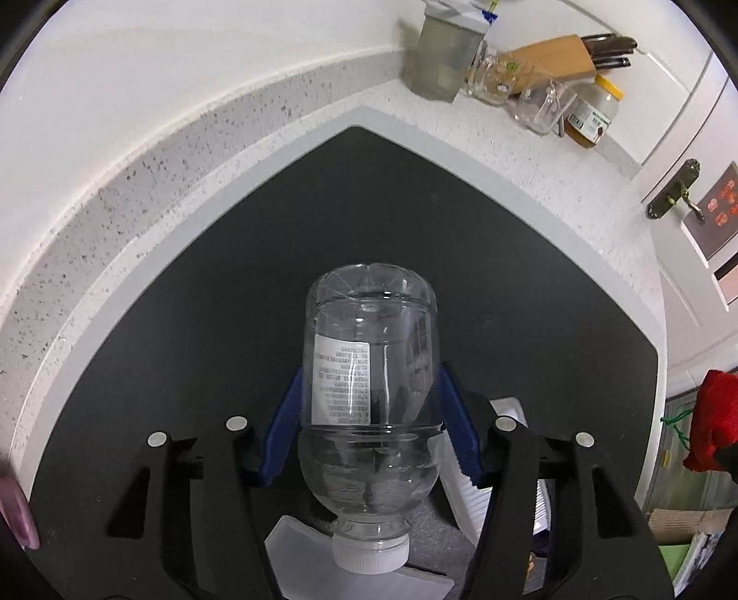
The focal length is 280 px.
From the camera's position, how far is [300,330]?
15.6 cm

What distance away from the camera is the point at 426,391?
0.10m

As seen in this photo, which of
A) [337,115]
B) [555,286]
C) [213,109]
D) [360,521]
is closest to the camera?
[360,521]

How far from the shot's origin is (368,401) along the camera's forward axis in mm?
87

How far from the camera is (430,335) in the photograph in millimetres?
106

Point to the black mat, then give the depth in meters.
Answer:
(231, 323), 0.151 meters

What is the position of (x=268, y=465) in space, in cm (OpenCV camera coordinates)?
(-2.7, 4.5, 6.3)

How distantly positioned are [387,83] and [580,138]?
419 millimetres

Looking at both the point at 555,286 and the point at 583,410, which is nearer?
the point at 583,410

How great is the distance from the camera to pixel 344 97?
0.927 ft

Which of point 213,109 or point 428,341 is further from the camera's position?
point 213,109

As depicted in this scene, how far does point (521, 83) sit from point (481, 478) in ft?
1.69

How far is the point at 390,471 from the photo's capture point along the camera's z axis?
8.3cm

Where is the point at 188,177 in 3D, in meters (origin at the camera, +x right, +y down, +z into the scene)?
(-0.143, -0.097, 0.179)

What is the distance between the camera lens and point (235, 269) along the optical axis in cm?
16.6

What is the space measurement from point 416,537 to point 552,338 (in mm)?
166

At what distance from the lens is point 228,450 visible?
6.3 centimetres

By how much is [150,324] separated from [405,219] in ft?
0.63
